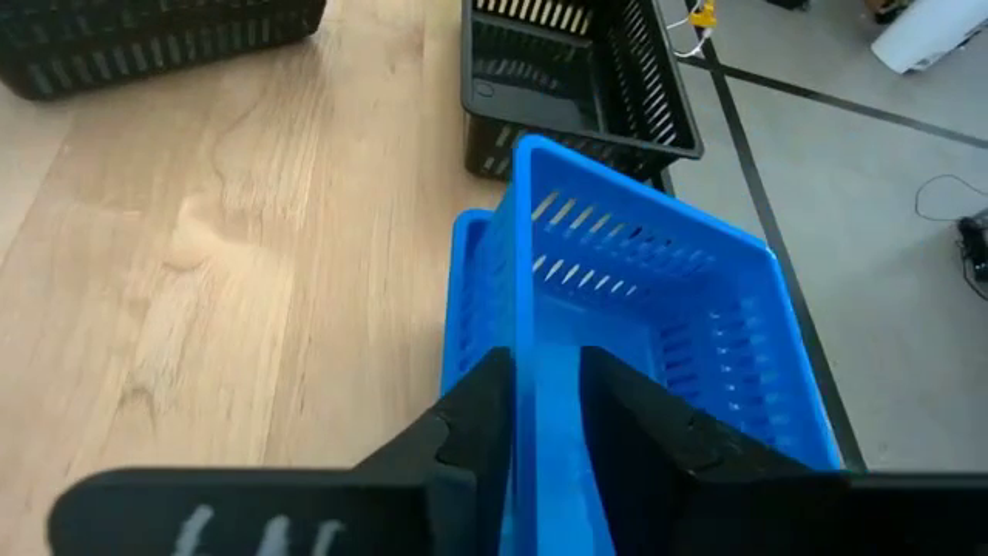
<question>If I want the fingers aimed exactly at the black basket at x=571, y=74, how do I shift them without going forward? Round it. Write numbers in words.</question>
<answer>Right by four centimetres, up by seven centimetres</answer>
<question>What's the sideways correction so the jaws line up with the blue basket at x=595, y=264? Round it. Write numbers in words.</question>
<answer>Right by two centimetres</answer>
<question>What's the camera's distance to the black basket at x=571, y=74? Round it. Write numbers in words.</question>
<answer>Thirty-one centimetres</answer>
